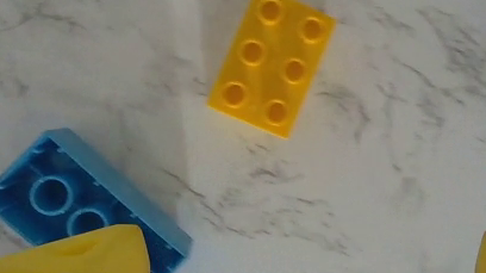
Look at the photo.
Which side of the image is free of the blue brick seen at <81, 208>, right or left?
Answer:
right
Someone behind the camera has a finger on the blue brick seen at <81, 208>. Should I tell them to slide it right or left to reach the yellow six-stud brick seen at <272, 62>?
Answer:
right
